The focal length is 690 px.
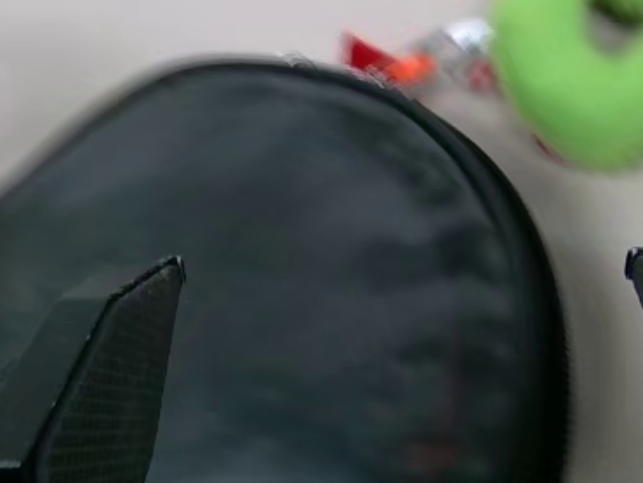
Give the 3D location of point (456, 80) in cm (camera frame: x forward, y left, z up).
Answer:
(19.4, -3.9, 4.6)

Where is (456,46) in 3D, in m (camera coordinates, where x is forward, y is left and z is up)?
(0.199, -0.040, 0.058)

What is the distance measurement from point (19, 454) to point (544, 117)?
146 mm

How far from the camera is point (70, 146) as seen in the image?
0.706 ft

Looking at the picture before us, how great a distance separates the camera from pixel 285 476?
4.98 inches

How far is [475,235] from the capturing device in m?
0.143

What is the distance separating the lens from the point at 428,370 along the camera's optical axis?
13.3 centimetres

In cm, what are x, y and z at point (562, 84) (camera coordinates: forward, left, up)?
(16.6, -5.9, 3.9)

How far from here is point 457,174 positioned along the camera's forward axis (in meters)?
0.150

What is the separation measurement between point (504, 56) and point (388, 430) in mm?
104

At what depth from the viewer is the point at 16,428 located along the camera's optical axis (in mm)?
63

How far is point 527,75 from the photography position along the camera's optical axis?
173 millimetres

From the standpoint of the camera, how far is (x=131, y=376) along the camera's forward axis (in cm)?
8.2

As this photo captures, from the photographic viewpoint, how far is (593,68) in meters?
0.164
